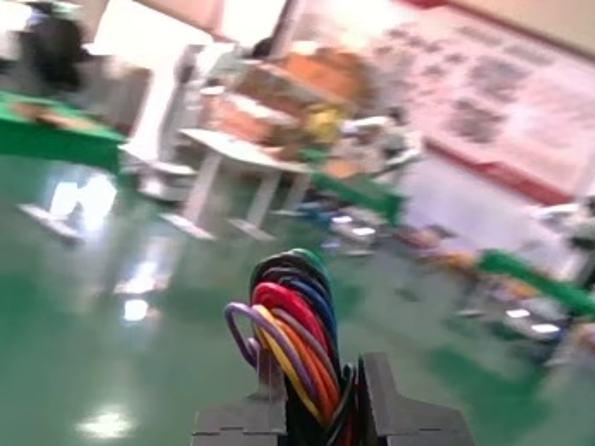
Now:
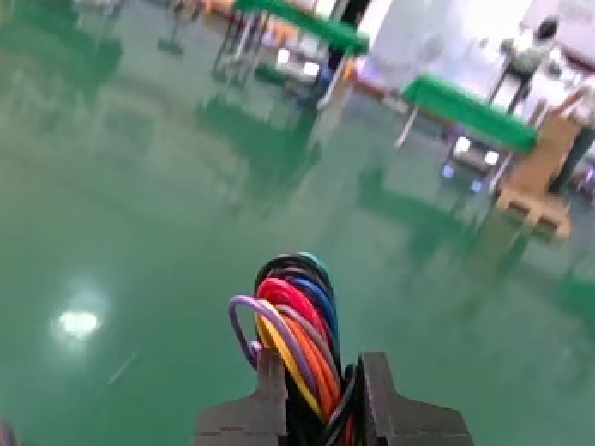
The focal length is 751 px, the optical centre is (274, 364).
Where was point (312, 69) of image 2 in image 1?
[548, 329]
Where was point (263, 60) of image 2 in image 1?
[498, 317]
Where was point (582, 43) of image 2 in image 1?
out of view
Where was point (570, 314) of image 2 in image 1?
out of view
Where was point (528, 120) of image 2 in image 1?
out of view
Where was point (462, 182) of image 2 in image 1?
out of view
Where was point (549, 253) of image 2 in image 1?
out of view
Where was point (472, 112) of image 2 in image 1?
out of view
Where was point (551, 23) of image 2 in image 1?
out of view
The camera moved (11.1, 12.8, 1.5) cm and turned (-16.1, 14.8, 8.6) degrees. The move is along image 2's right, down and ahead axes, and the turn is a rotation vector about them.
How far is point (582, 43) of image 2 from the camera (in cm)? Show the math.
Match in image 1: out of view, so can't triangulate
Depth by eye ~ 541.0 cm
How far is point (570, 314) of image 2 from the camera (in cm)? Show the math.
Match in image 1: out of view, so can't triangulate
Depth by eye ~ 376.8 cm
